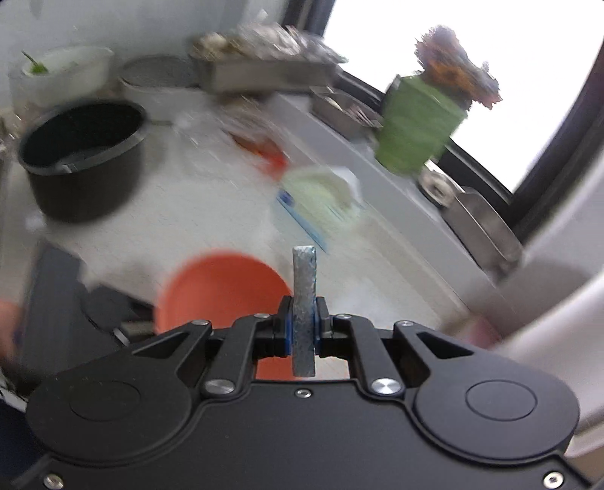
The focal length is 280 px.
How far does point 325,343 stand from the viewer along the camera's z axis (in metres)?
0.095

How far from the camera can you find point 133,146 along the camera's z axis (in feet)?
0.963

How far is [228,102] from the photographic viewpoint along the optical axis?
50.8 centimetres

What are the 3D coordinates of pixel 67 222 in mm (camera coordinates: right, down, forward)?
(-327, -17, 287)

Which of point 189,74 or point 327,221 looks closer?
point 327,221

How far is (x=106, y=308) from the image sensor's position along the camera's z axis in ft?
0.585

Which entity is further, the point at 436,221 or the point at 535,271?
the point at 436,221

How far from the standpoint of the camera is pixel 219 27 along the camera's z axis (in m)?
0.614

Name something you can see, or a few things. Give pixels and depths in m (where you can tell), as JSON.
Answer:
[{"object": "grey slab", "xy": [304, 298], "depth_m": 0.122}, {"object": "black pot", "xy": [83, 158]}, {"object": "bowl", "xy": [219, 290], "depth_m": 0.267}]

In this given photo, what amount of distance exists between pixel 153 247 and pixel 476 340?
43.7cm

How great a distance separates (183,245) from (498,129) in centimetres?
58.9

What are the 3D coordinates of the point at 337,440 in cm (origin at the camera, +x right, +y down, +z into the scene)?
(0.6, 3.7, 4.1)

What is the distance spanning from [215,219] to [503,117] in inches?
21.89

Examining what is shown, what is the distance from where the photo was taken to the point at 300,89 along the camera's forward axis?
0.547m

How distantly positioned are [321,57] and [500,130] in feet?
1.339

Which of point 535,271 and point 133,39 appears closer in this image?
point 535,271

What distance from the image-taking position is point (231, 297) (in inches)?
10.69

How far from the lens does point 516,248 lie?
13.49 inches
